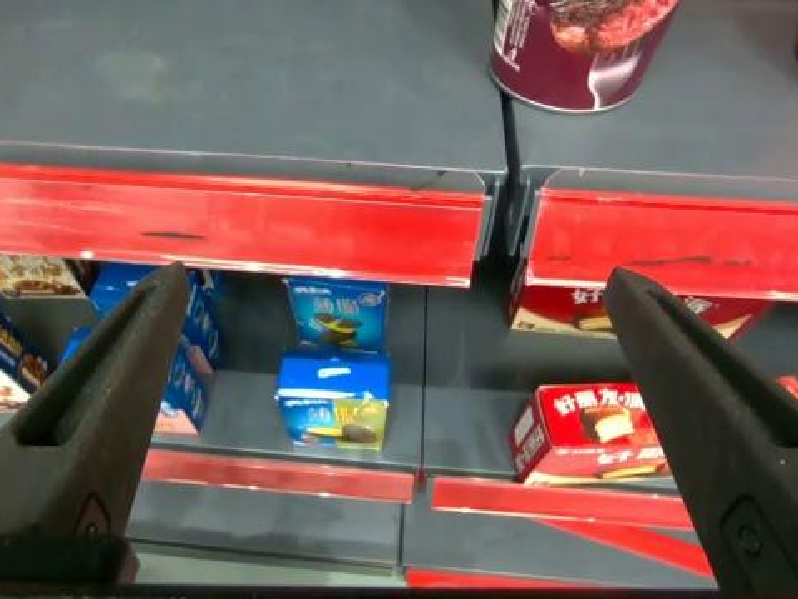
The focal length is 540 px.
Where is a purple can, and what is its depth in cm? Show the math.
Pixel: (574, 49)
Edge pixels: (492, 56), (652, 56)
Span in pixels = 652 - 492 = 160 px
Real span ≈ 6.2 cm
Depth = focal length × real span / span in pixels = 540 × 6.2 / 160 = 20.9 cm
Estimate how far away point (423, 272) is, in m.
0.235
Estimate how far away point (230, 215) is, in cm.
22.6
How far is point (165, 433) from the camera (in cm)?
57.9
